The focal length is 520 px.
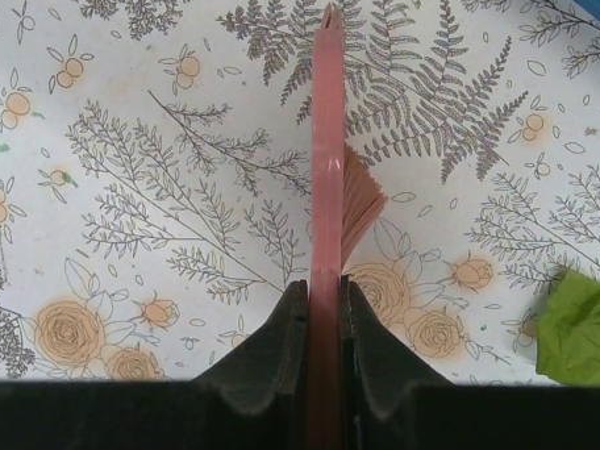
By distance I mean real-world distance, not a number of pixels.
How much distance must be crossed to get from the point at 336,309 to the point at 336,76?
7.8 cm

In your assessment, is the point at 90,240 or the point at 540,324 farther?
the point at 90,240

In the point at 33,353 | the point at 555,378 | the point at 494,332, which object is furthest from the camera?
the point at 33,353

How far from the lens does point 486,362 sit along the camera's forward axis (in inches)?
10.97

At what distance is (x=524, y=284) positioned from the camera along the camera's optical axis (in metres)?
0.269

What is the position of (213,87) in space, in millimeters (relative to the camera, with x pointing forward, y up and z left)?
(268, 70, 44)

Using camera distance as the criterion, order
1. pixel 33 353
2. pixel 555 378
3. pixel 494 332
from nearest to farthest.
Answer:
pixel 555 378
pixel 494 332
pixel 33 353

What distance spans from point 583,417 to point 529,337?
0.883ft

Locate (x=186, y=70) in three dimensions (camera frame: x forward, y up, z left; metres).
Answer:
(0.268, 0.079, 0.058)

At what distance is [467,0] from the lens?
0.815ft

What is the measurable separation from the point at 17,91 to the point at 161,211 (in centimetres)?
9.7

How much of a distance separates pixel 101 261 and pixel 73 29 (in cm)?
12.2

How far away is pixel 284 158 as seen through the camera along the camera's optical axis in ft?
0.889

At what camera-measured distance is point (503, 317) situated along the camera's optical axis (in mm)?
273

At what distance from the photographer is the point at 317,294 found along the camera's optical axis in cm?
12.9

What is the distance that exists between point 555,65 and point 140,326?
0.855 feet

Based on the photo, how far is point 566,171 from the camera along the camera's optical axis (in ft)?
0.844

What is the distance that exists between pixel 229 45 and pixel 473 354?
0.209 meters

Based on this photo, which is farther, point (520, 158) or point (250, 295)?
point (250, 295)

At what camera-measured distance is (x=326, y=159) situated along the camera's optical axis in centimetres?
15.3

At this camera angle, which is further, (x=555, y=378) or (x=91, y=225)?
(x=91, y=225)

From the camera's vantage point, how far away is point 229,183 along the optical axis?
27.6 centimetres

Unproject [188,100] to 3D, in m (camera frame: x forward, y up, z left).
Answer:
(0.270, 0.064, 0.057)
